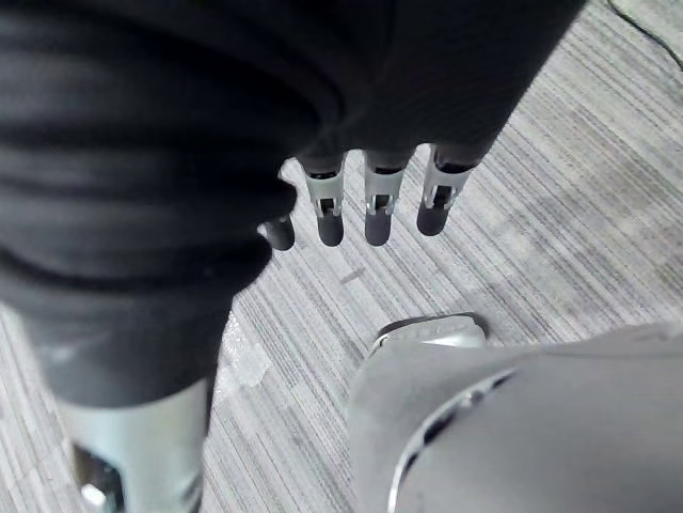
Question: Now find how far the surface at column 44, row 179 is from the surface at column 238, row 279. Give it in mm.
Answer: The distance from the surface at column 238, row 279 to the surface at column 44, row 179 is 32 mm.

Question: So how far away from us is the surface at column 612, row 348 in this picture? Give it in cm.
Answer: The surface at column 612, row 348 is at a depth of 20.1 cm.

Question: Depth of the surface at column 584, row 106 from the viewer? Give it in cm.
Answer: Relative to the camera, the surface at column 584, row 106 sits at a depth of 55.9 cm.

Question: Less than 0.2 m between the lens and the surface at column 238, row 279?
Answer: yes

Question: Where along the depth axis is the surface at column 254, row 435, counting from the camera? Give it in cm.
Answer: The surface at column 254, row 435 is at a depth of 62.1 cm.

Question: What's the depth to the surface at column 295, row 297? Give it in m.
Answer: The surface at column 295, row 297 appears at a camera distance of 0.632 m.

